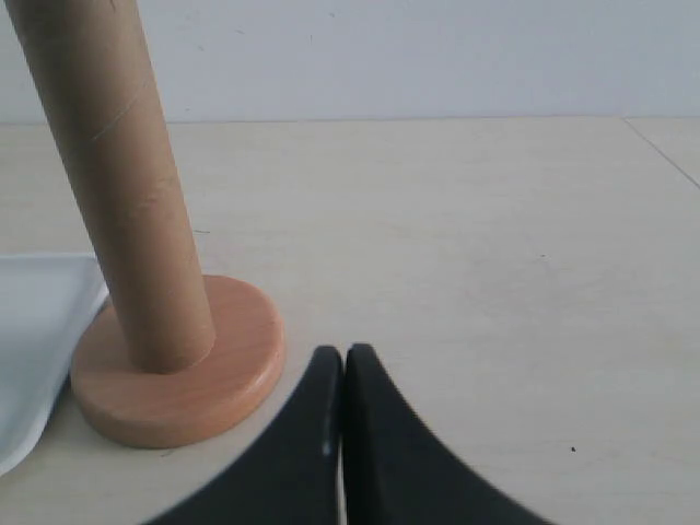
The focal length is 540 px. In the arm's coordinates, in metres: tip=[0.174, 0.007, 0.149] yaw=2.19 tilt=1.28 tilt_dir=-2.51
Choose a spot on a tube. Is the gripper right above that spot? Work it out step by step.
Tube: at (119, 175)
Where the gripper would land: below the picture
Gap right in the picture ≈ -0.099 m
Gap up in the picture ≈ 0.130 m
Picture right, in the arm's axes = (cos(yaw), sin(yaw)) = (cos(2.19), sin(2.19)) = (-0.580, 0.814)
Picture up, in the arm's axes = (-sin(yaw), cos(yaw)) = (-0.814, -0.580)
Move = gap right · picture right + gap up · picture up = -0.099 · (-0.580, 0.814) + 0.130 · (-0.814, -0.580) = (-0.048, -0.156) m
Target = tip + move = (0.174, 0.007) + (-0.048, -0.156) = (0.126, -0.149) m
Distance to move = √((-0.048)² + (-0.156)²) = 0.163 m
Lined up (within 0.02 m)? 0.163 ≥ 0.02, so no
